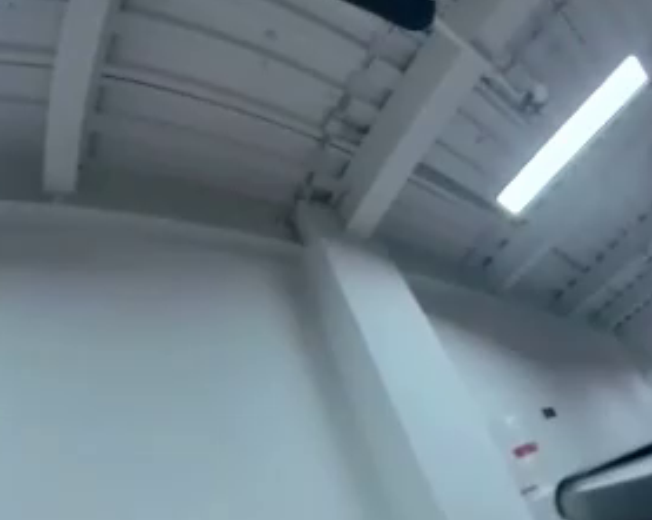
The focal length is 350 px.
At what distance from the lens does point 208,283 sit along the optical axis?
167.6 centimetres

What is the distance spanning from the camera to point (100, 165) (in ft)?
6.029

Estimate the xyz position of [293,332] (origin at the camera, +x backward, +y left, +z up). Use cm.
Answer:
(-167.1, 16.0, -33.9)

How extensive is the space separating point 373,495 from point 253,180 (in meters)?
1.833

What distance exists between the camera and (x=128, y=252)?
1.598 m

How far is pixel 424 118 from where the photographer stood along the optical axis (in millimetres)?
1876

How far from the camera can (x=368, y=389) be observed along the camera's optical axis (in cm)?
141.9

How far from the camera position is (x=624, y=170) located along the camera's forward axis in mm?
2962

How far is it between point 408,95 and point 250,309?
1.394 metres

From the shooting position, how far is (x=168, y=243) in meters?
1.762

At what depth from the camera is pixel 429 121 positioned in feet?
6.196

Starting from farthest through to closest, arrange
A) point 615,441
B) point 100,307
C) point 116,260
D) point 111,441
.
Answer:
point 615,441 → point 116,260 → point 100,307 → point 111,441

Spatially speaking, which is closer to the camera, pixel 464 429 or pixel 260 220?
pixel 464 429

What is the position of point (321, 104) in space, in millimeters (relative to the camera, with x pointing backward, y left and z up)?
(-2014, 34, 854)

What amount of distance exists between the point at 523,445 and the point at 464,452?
565 millimetres

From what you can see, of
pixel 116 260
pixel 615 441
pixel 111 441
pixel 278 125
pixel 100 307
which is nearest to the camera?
pixel 111 441

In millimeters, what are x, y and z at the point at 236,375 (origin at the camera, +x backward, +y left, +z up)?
(-1349, 365, -441)

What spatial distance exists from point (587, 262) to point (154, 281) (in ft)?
15.366

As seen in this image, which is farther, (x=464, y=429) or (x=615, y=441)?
(x=615, y=441)

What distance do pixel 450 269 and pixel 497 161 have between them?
3.340ft

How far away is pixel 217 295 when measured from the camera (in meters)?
1.646

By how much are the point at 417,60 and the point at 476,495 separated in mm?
2167

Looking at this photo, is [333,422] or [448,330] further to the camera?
[448,330]
